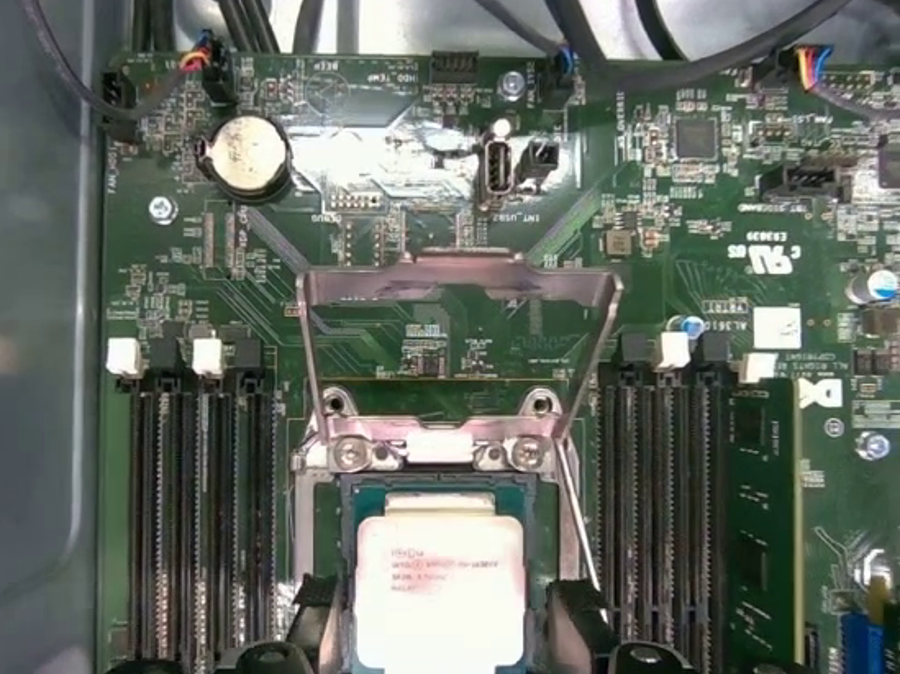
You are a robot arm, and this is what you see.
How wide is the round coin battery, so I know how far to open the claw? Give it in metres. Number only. 0.024
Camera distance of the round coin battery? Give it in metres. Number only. 0.172
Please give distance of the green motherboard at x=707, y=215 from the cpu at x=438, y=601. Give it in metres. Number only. 0.129
